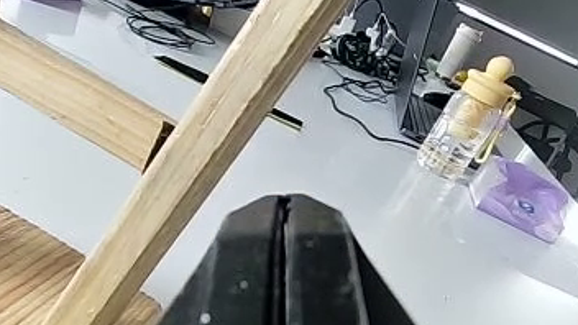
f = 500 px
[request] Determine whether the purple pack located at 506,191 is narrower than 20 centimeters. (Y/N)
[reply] Y
